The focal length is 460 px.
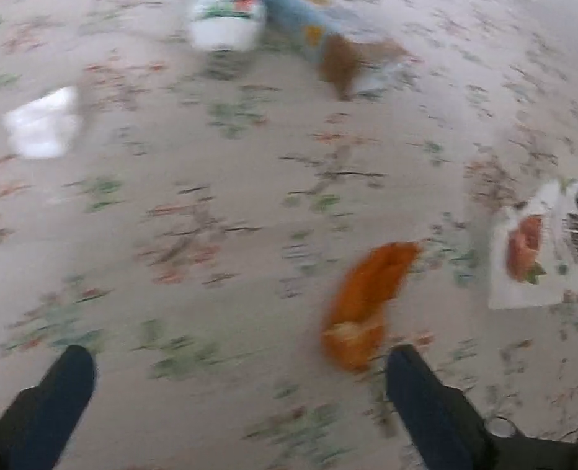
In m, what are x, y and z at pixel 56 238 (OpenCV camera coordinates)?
(-0.108, 0.001, 0.156)

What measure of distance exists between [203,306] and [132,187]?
7.0 centimetres

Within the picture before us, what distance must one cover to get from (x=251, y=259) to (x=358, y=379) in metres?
0.073

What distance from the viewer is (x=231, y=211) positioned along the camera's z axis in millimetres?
184

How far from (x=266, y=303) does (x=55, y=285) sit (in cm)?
9.6

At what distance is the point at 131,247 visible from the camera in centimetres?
16.3

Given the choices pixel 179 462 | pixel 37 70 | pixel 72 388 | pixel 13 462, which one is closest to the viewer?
pixel 13 462

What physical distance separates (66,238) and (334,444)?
6.02 inches

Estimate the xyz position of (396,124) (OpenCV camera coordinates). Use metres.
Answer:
(0.073, -0.073, 0.241)

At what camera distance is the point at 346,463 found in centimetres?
14.1

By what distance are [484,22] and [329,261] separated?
411 millimetres

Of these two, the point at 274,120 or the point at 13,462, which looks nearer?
the point at 13,462

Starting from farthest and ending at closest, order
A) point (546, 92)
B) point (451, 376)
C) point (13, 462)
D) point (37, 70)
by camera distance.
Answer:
point (546, 92) > point (37, 70) > point (451, 376) > point (13, 462)

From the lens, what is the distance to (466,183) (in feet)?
0.759

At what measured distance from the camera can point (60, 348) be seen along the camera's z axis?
13.5cm

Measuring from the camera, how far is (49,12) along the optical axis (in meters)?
0.224

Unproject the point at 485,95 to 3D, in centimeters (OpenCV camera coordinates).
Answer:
(17.6, -12.2, 29.0)

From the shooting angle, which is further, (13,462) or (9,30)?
(9,30)

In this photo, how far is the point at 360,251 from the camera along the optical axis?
0.623ft

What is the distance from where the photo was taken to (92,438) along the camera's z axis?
0.122 m

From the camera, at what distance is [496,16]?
1.327 ft

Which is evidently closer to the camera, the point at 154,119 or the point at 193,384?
the point at 193,384

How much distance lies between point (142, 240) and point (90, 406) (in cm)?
7.8
